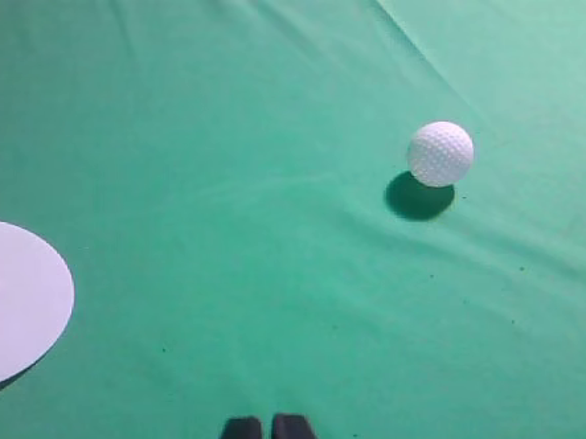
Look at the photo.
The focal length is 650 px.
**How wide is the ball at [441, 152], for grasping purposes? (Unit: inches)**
1.5

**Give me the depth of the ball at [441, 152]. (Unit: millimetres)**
388

